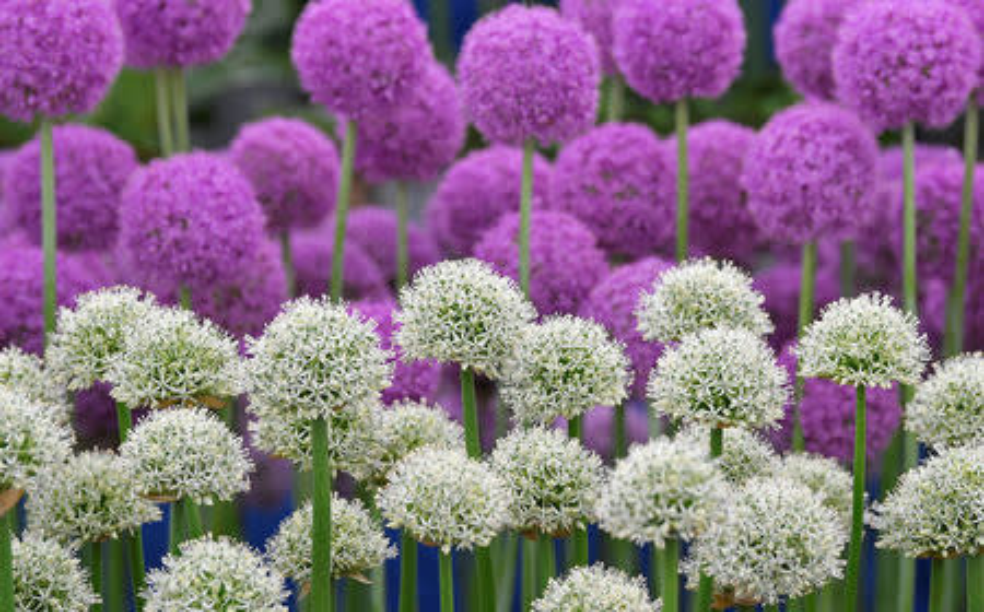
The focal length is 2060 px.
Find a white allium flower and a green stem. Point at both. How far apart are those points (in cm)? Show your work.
White allium flower: pixel (770, 545), depth ≈ 129.8 cm
Green stem: pixel (342, 210), depth ≈ 174.8 cm
Gap in the image plane ≈ 38.0 cm
Depth gap = 174.8 - 129.8 = 45.0 cm
Total distance = sqrt(gap in the image plane^2 + depth gap^2) = sqrt(38.0^2 + 45.0^2) = 58.9 cm
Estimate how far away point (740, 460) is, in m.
1.437
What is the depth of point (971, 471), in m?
1.360
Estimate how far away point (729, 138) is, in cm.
188.8
